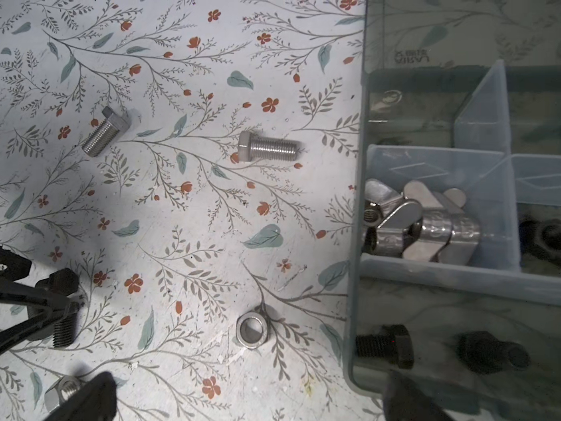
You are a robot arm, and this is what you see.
To move the view from the stowed screw seen at column 383, row 347 over to the black nut seen at column 556, row 245, should the camera pan right or left?
(A) left
(B) right
Answer: B
Counting items across the picture from one side, which side, right or left, should you count from for the black nut seen at column 556, row 245 to be counted before the stowed screw seen at column 383, row 347?
(A) left
(B) right
Answer: B
